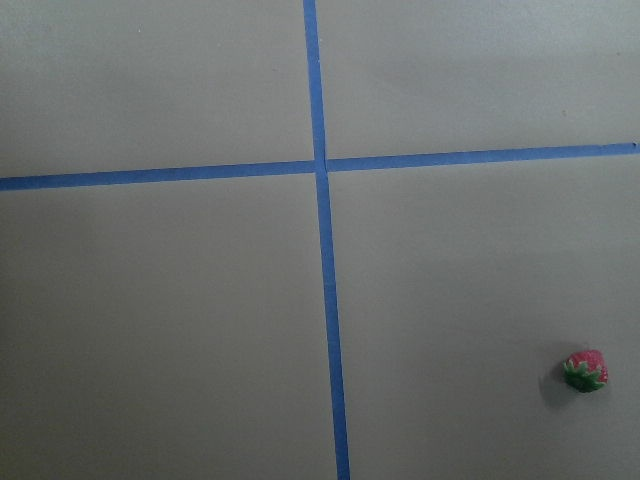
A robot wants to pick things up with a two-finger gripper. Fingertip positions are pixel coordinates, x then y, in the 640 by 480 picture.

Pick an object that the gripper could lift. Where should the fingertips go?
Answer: [[547, 342], [600, 393]]

